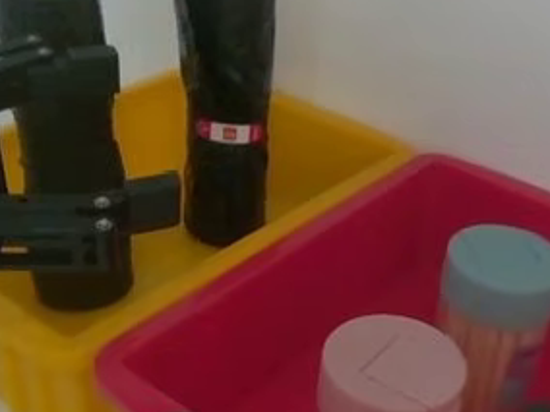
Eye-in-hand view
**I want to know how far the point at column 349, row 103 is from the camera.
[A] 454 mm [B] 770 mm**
A

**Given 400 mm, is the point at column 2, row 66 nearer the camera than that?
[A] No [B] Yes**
B

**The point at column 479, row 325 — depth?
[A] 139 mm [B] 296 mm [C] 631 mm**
B

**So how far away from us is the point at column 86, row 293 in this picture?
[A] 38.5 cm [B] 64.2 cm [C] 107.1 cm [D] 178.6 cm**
A

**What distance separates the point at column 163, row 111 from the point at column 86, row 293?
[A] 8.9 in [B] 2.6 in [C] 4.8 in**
C

